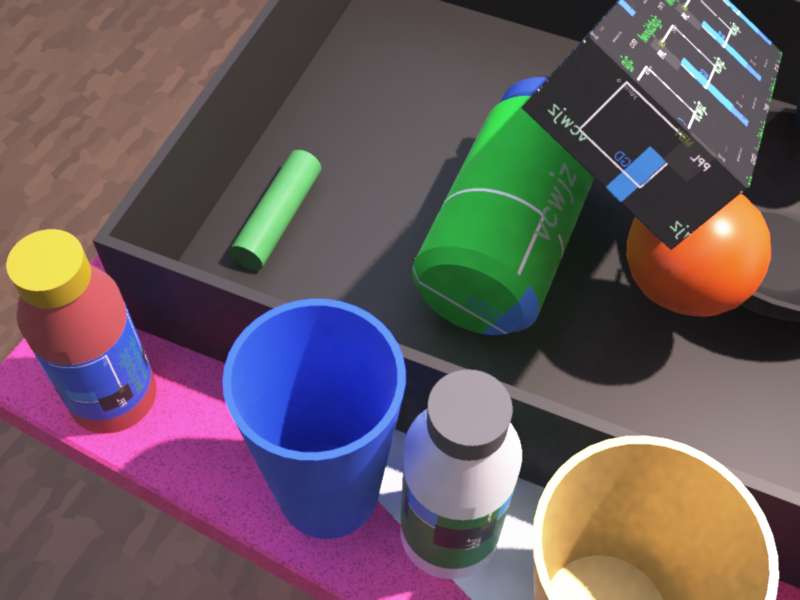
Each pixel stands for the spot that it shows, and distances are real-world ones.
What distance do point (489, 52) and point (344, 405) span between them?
284 mm

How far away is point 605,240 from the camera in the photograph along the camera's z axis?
545 mm

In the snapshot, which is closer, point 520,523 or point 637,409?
point 520,523

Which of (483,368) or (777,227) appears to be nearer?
(483,368)

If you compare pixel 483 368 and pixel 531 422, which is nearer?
pixel 531 422

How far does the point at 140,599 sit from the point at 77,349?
0.71m

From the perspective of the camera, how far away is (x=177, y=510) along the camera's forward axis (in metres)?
0.47

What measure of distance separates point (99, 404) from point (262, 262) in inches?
4.53

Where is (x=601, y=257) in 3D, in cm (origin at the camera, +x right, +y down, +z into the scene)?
(11.0, -2.3, 53.9)

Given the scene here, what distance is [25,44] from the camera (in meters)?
1.50

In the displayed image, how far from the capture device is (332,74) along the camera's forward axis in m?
0.61

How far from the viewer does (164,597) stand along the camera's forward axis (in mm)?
1050

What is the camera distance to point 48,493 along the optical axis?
1.11 m

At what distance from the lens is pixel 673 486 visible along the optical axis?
0.39 meters

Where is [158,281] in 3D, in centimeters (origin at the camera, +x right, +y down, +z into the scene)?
(-11.2, -0.9, 45.8)

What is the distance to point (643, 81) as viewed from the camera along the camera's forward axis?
0.36 metres

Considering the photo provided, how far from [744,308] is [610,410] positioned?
9.9cm
